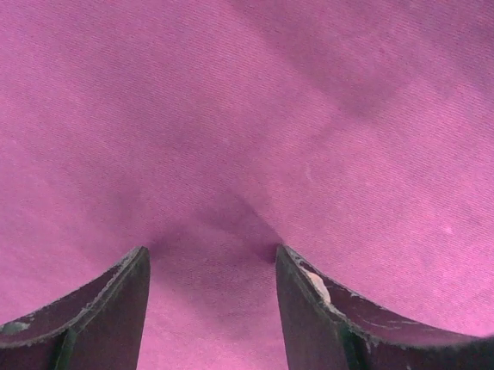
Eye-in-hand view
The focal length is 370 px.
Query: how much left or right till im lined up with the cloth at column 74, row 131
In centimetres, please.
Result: About 5.1 cm to the left.
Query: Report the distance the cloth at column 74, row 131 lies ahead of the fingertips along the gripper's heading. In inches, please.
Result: 1.2 in ahead.
